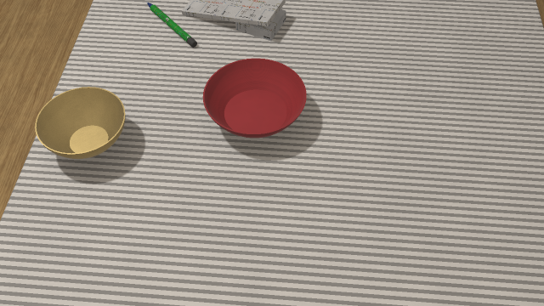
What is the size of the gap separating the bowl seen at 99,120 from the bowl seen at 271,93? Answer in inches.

3.8

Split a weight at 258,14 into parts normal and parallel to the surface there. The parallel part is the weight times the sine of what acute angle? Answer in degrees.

11

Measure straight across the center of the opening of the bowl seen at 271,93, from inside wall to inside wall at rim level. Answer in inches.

5.0

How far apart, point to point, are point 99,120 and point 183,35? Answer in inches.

7.4

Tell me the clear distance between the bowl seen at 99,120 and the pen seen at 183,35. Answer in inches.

6.3

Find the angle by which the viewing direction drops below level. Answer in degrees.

53

